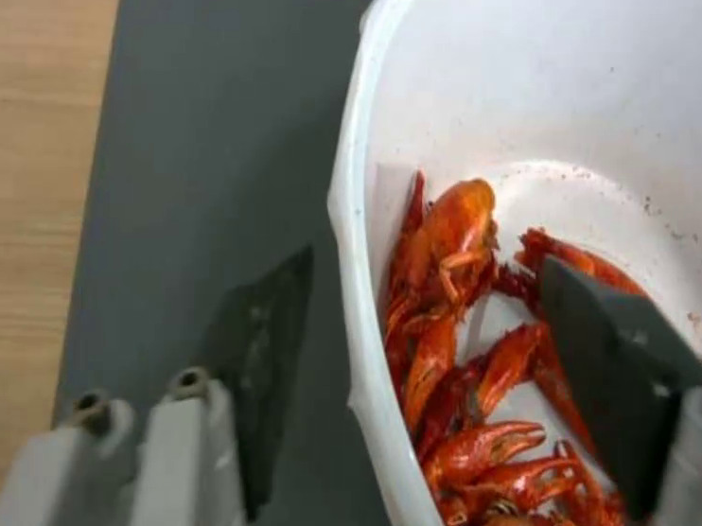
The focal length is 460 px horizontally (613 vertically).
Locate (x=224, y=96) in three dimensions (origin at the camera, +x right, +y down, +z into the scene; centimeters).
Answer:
(-6.5, -6.5, 24.8)

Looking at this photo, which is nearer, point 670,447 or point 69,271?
point 670,447

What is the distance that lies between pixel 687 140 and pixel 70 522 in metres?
0.246

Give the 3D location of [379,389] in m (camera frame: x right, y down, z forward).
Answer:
(0.006, 0.019, 0.090)

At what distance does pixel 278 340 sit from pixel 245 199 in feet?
0.414

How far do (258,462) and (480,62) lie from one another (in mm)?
149

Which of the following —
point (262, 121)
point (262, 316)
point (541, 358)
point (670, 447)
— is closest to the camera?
point (670, 447)

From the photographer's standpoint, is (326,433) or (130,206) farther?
(130,206)

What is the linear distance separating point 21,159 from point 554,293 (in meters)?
0.233

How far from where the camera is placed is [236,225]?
21.7 centimetres

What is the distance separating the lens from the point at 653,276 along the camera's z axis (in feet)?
0.683

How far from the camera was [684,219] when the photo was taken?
20.6 centimetres

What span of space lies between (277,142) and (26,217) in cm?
11.2

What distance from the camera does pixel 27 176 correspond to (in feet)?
0.718

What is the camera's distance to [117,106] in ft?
0.782

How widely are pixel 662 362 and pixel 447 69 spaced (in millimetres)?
119

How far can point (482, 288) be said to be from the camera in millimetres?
181

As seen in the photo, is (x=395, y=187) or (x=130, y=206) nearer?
(x=395, y=187)

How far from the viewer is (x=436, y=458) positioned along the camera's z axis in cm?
14.3

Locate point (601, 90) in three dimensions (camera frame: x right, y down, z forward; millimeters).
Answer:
(116, -60, 205)

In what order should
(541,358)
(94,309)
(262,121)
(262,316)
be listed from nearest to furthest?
(262,316), (541,358), (94,309), (262,121)

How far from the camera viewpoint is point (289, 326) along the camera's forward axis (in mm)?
114

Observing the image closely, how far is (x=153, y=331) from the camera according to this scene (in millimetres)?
192
